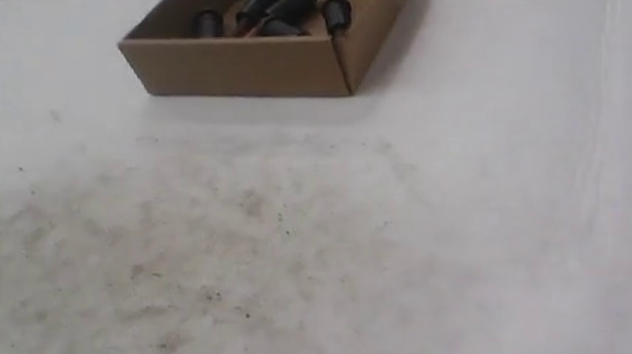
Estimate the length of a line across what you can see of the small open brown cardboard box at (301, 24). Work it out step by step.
Physical size ≈ 17.1 cm
Edges: (138, 24), (393, 24)
Size in pixels = 393 − 138 = 255 px
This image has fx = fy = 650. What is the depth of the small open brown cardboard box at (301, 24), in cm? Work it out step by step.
Depth = focal length × physical size ÷ size in pixels = 650 × 17.1 ÷ 255 = 43.6 cm
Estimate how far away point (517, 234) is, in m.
0.289
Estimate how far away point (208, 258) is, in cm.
31.7
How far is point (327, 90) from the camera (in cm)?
39.3
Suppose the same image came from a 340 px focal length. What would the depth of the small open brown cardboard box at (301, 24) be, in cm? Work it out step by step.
Depth = focal length × physical size ÷ size in pixels = 340 × 17.1 ÷ 255 = 22.8 cm
